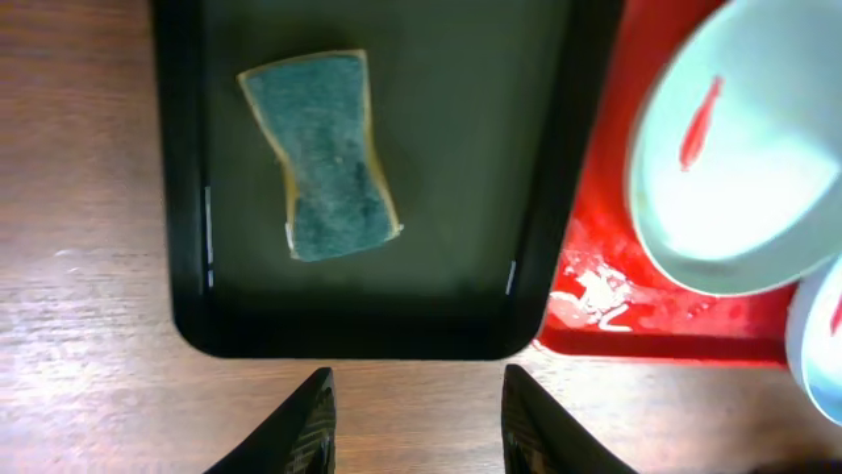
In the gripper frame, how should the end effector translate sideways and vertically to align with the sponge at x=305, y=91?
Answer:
It's 5.0 centimetres left and 4.8 centimetres up.
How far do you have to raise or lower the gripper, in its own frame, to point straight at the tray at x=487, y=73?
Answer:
Shift 5.2 centimetres up.
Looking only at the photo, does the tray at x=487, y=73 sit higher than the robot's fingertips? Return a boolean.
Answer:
True.
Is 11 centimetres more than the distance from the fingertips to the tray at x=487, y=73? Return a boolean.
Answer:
False
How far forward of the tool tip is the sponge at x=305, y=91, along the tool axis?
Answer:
Roughly 12.3 centimetres ahead of the tips.
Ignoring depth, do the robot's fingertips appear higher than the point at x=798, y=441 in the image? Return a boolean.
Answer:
True.
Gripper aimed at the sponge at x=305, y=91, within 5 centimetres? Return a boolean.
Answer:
False
